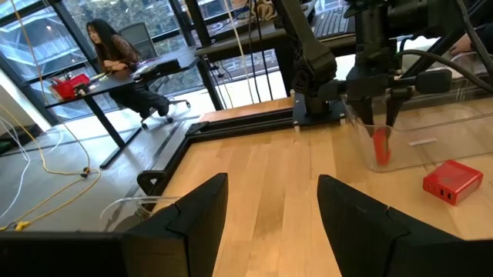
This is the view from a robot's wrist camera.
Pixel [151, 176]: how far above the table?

2.5cm.

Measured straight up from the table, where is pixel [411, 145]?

4.8cm.

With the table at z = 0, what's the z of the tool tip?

27.1cm.

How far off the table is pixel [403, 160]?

1.6cm.

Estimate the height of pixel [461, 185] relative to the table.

2.9cm.

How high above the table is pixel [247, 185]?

0.0cm.

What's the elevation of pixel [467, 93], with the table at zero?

2.2cm.

